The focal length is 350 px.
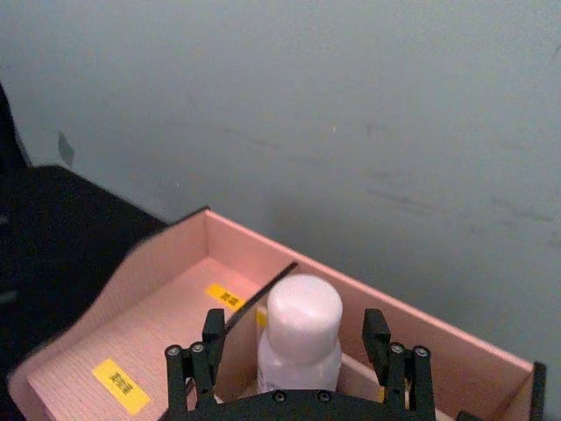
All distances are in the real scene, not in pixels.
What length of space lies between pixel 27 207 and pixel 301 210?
0.493m

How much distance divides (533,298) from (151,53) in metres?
0.462

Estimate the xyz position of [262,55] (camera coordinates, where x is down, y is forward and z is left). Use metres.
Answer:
(-0.146, 0.324, 0.015)

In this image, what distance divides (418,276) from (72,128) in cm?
62.5

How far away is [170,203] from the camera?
533 mm

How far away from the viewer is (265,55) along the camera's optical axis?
1.056 ft

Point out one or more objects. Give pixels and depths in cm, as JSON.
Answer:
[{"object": "bottle", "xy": [305, 307], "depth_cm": 15.3}]

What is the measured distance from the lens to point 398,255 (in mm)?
329

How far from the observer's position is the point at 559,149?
0.730 ft

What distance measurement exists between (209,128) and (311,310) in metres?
0.310

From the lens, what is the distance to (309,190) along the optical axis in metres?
0.360

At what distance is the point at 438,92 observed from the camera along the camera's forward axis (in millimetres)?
250

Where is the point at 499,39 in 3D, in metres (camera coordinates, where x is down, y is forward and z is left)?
(-0.108, 0.217, -0.140)

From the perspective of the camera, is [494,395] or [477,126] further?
[477,126]

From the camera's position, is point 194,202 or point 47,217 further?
point 47,217

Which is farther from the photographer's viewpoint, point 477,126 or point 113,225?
point 113,225

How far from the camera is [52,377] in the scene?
0.235 metres

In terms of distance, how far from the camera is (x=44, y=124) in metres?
0.689
